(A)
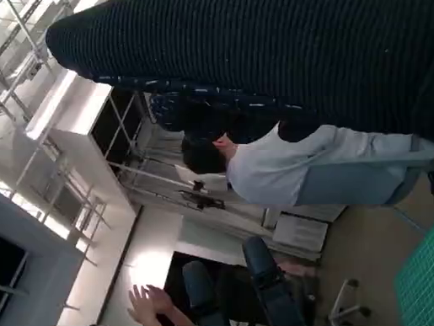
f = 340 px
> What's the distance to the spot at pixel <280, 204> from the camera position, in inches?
47.7 inches or so.
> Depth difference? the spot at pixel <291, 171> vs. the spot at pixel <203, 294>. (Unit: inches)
35.8 inches behind.
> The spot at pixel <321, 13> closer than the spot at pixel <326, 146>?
yes
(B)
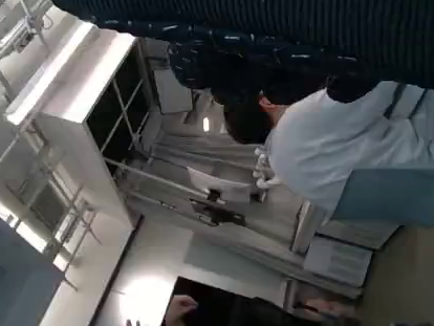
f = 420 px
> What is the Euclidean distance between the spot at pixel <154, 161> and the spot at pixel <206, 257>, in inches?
My estimate is 53.3 inches.
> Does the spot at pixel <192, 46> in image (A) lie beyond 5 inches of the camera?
no
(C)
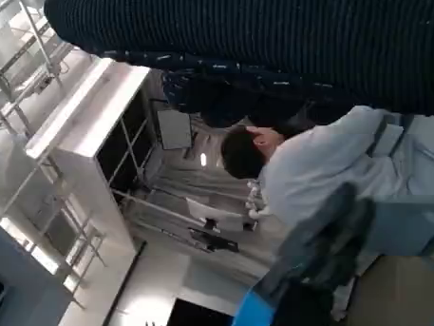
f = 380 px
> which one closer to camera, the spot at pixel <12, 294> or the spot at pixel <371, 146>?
The spot at pixel <371, 146> sits closer.
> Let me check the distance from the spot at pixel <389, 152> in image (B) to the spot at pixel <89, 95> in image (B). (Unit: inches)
I'd say 101.0 inches.
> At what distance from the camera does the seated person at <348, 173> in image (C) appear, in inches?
I'd estimate 49.5 inches.
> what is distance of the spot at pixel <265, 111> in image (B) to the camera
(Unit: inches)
Depth: 58.3 inches.
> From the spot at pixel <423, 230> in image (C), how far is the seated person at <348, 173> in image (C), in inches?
Just about 11.7 inches.
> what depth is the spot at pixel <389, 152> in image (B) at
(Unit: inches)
About 48.3 inches from the camera.
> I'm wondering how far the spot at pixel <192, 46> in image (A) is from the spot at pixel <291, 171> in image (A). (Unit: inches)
I'd say 41.7 inches.
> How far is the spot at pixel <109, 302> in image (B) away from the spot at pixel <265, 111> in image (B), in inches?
It comes to 142.9 inches.
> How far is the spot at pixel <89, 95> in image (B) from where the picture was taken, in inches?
Maybe 128.4 inches.
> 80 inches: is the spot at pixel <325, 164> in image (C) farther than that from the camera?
no
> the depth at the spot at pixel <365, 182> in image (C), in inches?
49.0 inches from the camera.
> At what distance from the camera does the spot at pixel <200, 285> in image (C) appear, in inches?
About 179.4 inches from the camera.
